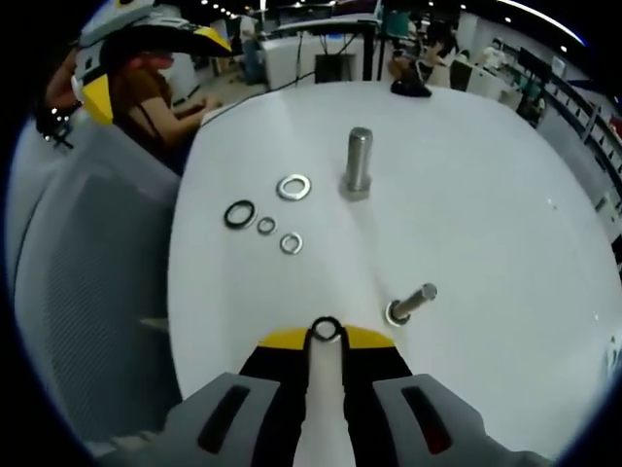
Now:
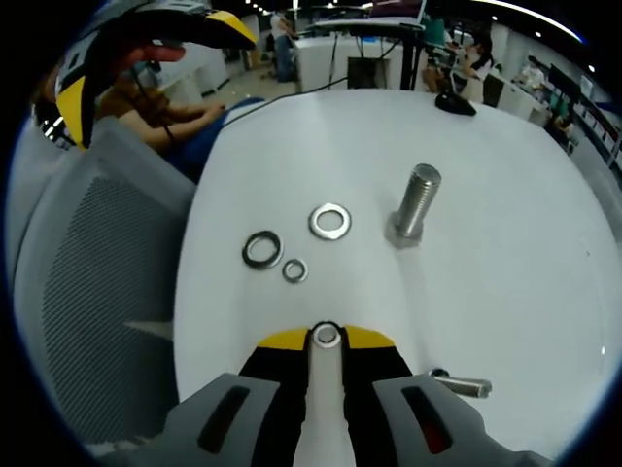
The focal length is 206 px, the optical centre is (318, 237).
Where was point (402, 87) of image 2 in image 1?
[364, 78]
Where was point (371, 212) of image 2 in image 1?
[328, 177]
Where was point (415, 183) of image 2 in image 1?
[354, 142]
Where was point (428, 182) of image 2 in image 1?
[362, 138]
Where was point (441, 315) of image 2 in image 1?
[397, 250]
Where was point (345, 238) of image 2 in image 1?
[307, 198]
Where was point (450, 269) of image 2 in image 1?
[401, 214]
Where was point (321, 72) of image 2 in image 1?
[287, 71]
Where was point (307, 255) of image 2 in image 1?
[276, 213]
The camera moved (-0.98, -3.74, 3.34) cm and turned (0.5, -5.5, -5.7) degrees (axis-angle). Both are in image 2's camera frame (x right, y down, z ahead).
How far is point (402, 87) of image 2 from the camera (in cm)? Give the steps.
In image 1: (364, 78)
Lens distortion: too large to triangulate
Depth ≈ 54.3 cm
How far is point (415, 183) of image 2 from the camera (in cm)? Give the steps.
In image 1: (354, 142)
Lens distortion: too large to triangulate
Depth ≈ 11.0 cm
